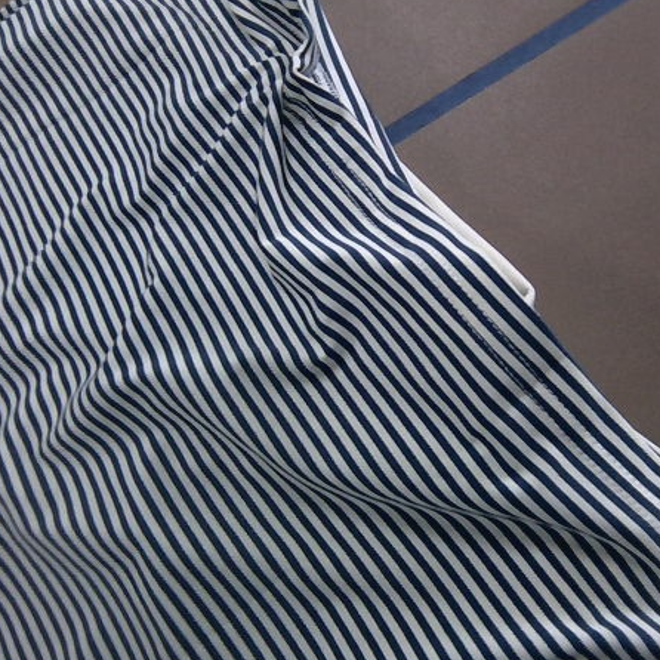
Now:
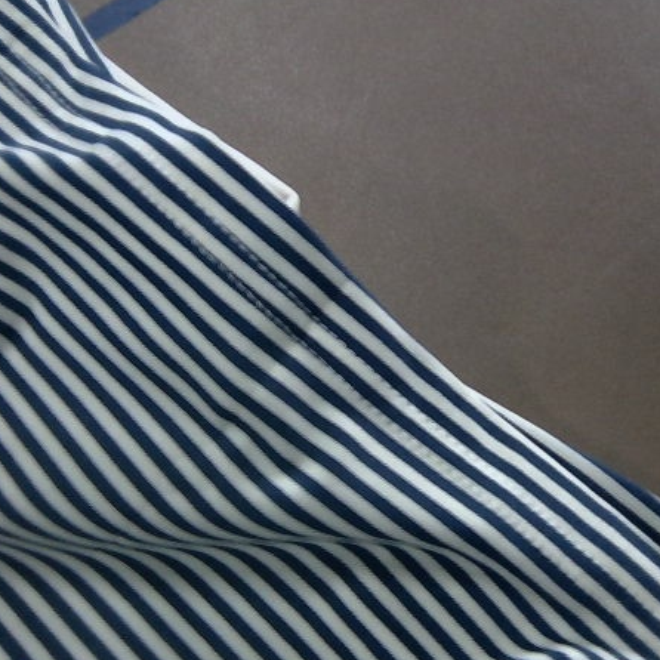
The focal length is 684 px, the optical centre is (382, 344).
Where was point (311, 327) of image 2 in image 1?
[537, 385]
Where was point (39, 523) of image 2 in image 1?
[353, 482]
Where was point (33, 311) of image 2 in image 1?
[356, 349]
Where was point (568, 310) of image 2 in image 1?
out of view
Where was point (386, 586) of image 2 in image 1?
[568, 558]
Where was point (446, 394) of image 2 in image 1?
[623, 438]
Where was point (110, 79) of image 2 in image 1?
[411, 192]
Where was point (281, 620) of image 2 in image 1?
[496, 567]
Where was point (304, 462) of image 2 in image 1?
[522, 471]
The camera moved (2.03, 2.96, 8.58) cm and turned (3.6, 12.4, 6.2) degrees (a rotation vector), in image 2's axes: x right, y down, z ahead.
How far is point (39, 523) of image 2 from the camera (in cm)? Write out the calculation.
Match in image 1: (353, 482)
Lens distortion: small
Corrected for the turn = (353, 482) rotated by (-3.6, -12.4, -6.2) degrees = (218, 543)
Parallax in x = 218 − 39 = 179 px
Pixels from centre = 218 − 382 = -164 px
Depth = (focal length × move right − pixels from centre × move ahead) / parallax = (684 × 2.03 − (-164) × 8.58) / 179 = (1388.52 − (-1407.12)) / 179 = 2795.64 / 179 = 15.6 cm
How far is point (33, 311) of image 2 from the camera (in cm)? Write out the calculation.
Match in image 1: (356, 349)
Lens distortion: small
Corrected for the turn = (356, 349) rotated by (-3.6, -12.4, -6.2) degrees = (207, 404)
Parallax in x = 207 − 33 = 174 px
Pixels from centre = 207 − 382 = -175 px
Depth = (focal length × move right − pixels from centre × move ahead) / parallax = (684 × 2.03 − (-175) × 8.58) / 174 = (1388.52 − (-1501.5)) / 174 = 2890.02 / 174 = 16.6 cm
